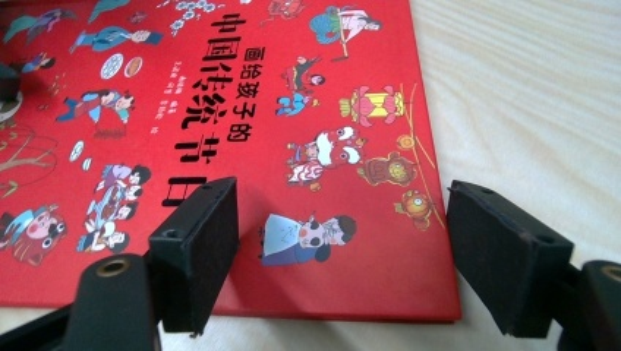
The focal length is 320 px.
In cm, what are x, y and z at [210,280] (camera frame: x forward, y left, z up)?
(7.1, 2.2, -2.4)

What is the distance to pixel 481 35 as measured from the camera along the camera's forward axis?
0.15 m

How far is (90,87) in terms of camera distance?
152 millimetres

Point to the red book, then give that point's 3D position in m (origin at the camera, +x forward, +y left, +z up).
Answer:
[242,110], at (0.135, 0.029, 0.028)

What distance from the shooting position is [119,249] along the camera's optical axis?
9.7 centimetres

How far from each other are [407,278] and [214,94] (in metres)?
0.11

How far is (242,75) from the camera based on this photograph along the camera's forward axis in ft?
0.47

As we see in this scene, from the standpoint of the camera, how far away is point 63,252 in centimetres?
11.2

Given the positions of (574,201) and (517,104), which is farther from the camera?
(517,104)

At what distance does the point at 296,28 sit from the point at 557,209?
134 millimetres

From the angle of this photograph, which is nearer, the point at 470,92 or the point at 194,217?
the point at 194,217

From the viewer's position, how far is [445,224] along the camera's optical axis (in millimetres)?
91

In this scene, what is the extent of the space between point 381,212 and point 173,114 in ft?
0.32

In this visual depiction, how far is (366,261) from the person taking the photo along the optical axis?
9.4 centimetres

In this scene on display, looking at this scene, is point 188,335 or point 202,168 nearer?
point 188,335

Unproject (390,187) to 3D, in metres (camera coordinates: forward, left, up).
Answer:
(0.110, -0.028, -0.004)

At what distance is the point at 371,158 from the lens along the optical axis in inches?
4.60

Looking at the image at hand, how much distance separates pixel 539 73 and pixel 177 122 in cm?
15.9
